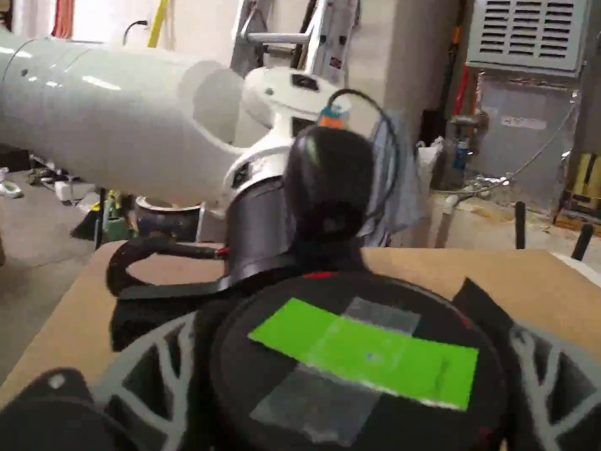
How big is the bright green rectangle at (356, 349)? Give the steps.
Actual span: about 5.0 cm
Endpoints: (261, 323), (472, 382)
Span in the image = sqrt((472 - 261)^2 + (382 - 323)^2) = 219 px
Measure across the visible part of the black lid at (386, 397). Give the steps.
Actual span: about 5.9 cm
Endpoints: (213, 402), (506, 394)
Span in the image = sqrt((506 - 213)^2 + (402 - 394)^2) = 293 px
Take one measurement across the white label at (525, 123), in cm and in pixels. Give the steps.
Actual span: about 15.8 cm
Endpoints: (500, 120), (546, 126)
Span in the image = sqrt((546 - 500)^2 + (126 - 120)^2) = 46 px
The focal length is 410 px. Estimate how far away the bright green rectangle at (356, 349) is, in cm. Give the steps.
Depth = focal length * actual span / span in the image = 410 * 5.0 / 219 = 9.4 cm
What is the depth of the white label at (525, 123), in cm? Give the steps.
Depth = focal length * actual span / span in the image = 410 * 15.8 / 46 = 140.8 cm
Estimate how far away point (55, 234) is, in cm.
220.3
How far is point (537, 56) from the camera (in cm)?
122.5
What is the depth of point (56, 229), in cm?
226.3
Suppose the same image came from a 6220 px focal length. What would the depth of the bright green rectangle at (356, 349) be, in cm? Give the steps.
Depth = focal length * actual span / span in the image = 6220 * 5.0 / 219 = 142.0 cm
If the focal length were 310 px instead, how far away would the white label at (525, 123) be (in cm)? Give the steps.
Depth = focal length * actual span / span in the image = 310 * 15.8 / 46 = 106.5 cm
